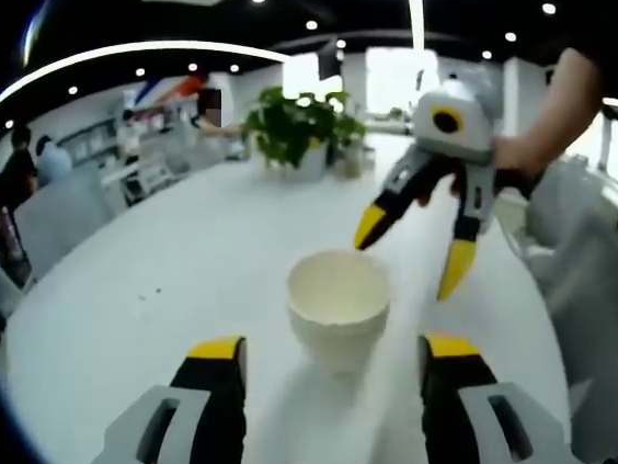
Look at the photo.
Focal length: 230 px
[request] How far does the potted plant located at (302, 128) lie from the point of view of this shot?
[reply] 59.1 centimeters
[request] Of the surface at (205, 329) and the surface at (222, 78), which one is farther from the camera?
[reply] the surface at (222, 78)
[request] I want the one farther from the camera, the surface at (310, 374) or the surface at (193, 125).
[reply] the surface at (193, 125)
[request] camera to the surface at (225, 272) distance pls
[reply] 35.0 centimeters
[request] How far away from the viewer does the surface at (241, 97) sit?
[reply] 524.3 centimeters
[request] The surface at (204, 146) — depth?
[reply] 129.1 centimeters
